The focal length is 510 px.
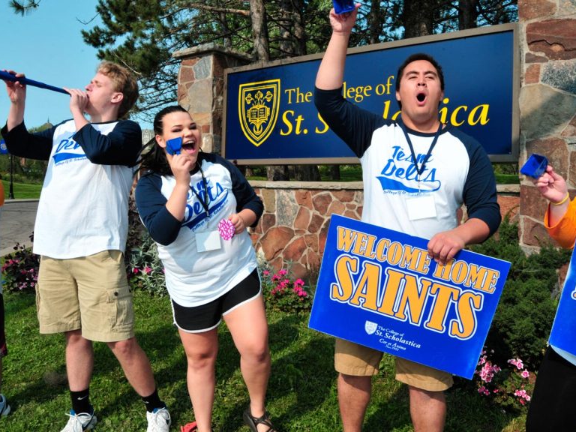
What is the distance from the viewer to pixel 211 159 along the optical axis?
8.59ft

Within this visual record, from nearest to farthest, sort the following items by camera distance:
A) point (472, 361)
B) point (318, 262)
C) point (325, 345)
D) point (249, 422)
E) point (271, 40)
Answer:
point (472, 361) < point (249, 422) < point (325, 345) < point (318, 262) < point (271, 40)

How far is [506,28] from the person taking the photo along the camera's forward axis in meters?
4.68

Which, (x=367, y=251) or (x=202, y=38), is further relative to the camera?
(x=202, y=38)

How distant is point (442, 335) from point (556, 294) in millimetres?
2579

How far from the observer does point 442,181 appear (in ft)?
6.49

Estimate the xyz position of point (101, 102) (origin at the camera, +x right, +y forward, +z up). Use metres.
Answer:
(-1.01, 2.76, 0.62)

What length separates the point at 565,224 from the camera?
1.88 meters

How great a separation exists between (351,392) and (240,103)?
188 inches

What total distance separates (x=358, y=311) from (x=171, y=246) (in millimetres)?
946

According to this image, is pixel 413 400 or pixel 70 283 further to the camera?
pixel 70 283

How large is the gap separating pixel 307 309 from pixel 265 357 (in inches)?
104

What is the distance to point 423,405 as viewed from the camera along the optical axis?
6.88ft

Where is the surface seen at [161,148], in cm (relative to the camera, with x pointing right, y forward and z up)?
(-62, 249, 33)

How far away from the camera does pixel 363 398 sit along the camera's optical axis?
2.24 meters

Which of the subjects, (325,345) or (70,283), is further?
(325,345)

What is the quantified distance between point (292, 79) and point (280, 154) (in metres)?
0.88

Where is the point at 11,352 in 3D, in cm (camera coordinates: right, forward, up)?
(-229, 422, -114)

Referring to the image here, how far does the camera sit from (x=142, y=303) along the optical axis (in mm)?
5590

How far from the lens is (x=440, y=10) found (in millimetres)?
13401

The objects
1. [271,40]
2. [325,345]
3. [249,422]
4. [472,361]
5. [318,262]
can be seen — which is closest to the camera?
[472,361]

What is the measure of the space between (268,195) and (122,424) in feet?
11.8

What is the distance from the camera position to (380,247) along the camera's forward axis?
2.01 metres
